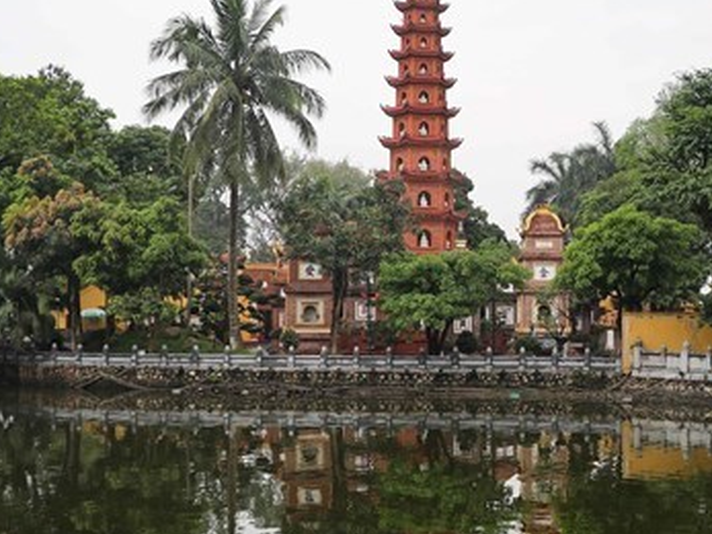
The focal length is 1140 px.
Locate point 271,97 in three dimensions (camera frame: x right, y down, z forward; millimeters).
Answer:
(-2600, -5444, 37795)

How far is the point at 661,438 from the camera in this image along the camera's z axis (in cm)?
2555

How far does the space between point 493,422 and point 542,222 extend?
18.2 metres

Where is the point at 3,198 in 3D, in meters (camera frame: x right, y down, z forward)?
(-11.69, -2.31, 41.19)

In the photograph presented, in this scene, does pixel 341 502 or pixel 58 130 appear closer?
pixel 341 502

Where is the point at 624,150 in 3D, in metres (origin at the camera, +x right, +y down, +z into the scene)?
(10.01, -4.35, 41.77)

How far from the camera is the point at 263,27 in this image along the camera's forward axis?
37.8 meters

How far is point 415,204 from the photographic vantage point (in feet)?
155

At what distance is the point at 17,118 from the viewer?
146 ft

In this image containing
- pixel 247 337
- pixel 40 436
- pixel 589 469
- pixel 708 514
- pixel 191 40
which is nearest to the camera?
pixel 708 514

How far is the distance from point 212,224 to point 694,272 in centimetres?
4093

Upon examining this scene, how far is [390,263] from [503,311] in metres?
10.9

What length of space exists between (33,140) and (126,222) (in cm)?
683

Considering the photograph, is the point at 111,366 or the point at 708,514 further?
the point at 111,366

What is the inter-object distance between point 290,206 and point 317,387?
27.0 ft

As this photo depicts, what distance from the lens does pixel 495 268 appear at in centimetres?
3888

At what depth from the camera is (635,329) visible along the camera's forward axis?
3701 centimetres

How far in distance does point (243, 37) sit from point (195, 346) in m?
10.7

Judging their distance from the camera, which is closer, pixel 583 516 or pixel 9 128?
pixel 583 516

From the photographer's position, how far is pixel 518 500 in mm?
17540

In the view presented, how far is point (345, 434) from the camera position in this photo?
27862 mm

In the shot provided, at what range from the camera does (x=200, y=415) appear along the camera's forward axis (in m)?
33.2

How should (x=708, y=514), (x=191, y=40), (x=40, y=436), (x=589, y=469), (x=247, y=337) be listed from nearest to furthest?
(x=708, y=514) → (x=589, y=469) → (x=40, y=436) → (x=191, y=40) → (x=247, y=337)
